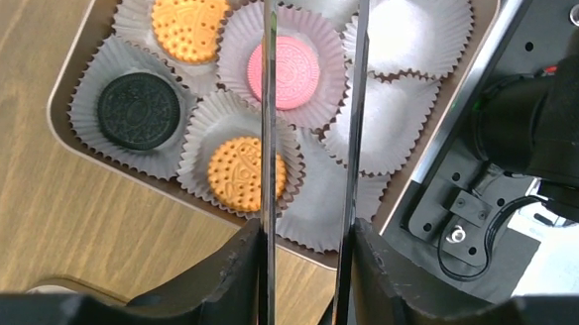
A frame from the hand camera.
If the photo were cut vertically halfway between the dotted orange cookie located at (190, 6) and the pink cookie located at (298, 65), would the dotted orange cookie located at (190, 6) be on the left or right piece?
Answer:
left
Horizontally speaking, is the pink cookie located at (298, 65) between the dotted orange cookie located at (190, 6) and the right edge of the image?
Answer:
yes
